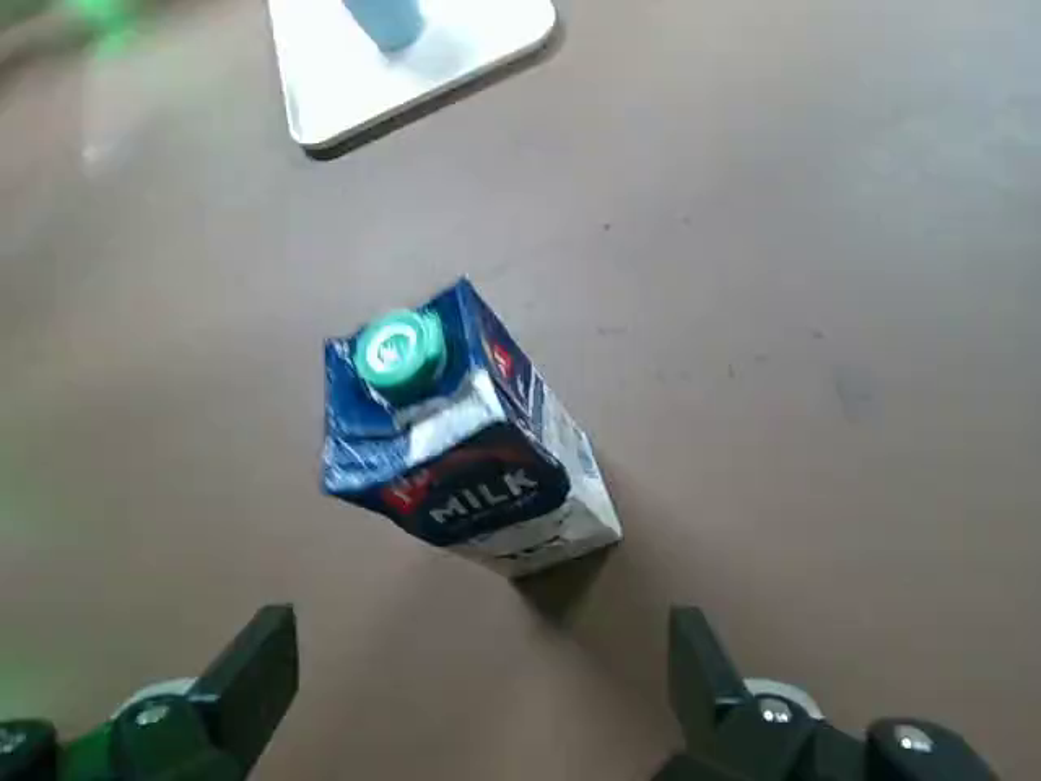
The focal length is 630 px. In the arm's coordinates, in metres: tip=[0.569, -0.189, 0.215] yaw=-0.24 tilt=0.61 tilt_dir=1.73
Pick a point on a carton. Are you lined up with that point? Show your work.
Carton: pixel (462, 433)
Spot straight below the gripper: (613, 654)
Error right in the image: about -0.016 m
Error up in the image: about 0.057 m
Image right, in the arm's axes = (cos(yaw), sin(yaw)) = (cos(-0.24), sin(-0.24)) = (0.971, -0.238)
Image up, in the arm's axes = (-sin(yaw), cos(yaw)) = (0.238, 0.971)
Move = error right * image right + error up * image up = -0.016 * (0.971, -0.238) + 0.057 * (0.238, 0.971) = (-0.002, 0.059) m
Goal = tip + move = (0.569, -0.189) + (-0.002, 0.059) = (0.567, -0.130) m
Distance to move = sqrt((-0.002)^2 + 0.059^2) = 0.059 m
Lined up (within 0.02 m)? 0.059 >= 0.02, so no
